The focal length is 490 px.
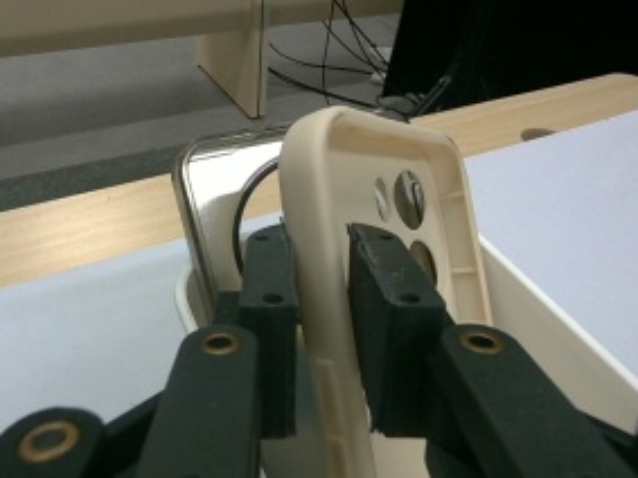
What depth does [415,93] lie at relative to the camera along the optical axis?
1.56 m

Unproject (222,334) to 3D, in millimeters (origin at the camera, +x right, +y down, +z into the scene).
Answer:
(-14, 14, 72)

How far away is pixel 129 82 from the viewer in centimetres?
190.0

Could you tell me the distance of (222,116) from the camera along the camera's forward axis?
69.46 inches

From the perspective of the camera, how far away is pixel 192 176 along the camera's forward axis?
0.13m

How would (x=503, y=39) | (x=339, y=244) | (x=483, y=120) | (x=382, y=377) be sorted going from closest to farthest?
(x=382, y=377)
(x=339, y=244)
(x=483, y=120)
(x=503, y=39)

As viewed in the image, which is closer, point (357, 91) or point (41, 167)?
point (41, 167)

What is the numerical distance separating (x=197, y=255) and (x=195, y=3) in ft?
4.90

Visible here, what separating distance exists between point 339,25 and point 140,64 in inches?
33.71

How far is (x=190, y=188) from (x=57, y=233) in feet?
0.75

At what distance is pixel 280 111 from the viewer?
1775mm

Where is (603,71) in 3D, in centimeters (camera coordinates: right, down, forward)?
(65.5, -39.0, 117.8)

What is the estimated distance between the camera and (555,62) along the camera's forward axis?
1.26 meters

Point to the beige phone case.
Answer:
(377, 199)

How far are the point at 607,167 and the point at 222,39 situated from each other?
162.2 cm

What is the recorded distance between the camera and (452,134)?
1.514 ft

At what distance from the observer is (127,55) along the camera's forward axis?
6.829 feet

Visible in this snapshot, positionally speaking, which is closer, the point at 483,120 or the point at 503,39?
the point at 483,120
